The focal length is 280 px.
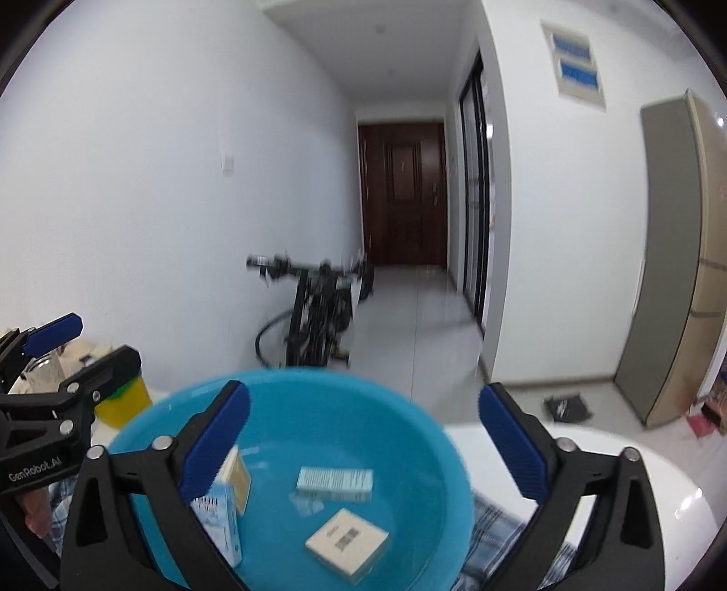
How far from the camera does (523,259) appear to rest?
1183 mm

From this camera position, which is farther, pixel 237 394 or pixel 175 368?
pixel 175 368

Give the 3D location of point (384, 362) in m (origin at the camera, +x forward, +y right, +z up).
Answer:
(1.870, 0.153, -0.393)

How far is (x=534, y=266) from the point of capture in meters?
1.18

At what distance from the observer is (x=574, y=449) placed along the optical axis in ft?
0.18

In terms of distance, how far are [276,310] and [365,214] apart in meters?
2.69

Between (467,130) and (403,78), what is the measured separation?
0.97m

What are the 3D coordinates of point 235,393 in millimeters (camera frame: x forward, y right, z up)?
(96, -49, -34)

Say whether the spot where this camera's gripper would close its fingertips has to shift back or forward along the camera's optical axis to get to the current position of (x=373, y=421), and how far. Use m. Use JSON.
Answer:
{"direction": "forward", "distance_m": 0.165}

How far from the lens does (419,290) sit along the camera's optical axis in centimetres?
320.0

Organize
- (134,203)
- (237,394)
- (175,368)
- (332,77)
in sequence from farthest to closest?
(332,77) → (175,368) → (134,203) → (237,394)

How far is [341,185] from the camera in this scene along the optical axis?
2.85 meters

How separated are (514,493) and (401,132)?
159.82 inches

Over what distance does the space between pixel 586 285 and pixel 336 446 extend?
4.923 ft

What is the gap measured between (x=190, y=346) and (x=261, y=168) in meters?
0.99

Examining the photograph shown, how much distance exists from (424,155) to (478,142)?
5.369 feet

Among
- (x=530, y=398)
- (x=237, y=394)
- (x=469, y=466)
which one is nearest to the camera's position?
(x=237, y=394)

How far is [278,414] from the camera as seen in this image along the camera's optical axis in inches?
13.12

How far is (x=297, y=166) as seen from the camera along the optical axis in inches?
69.53

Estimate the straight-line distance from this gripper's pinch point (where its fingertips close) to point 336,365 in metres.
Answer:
1.77

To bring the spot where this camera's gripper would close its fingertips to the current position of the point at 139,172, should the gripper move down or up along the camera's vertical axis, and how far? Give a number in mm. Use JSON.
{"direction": "up", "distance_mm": 451}

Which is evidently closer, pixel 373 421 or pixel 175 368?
pixel 373 421

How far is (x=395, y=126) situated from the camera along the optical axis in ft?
10.86

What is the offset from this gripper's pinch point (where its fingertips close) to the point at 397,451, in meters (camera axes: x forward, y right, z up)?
(0.131, 0.036, -0.116)

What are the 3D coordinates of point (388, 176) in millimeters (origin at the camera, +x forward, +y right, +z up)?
(3605, 377, 1783)

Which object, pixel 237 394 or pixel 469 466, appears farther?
pixel 469 466

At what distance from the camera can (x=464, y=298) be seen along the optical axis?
290.8cm
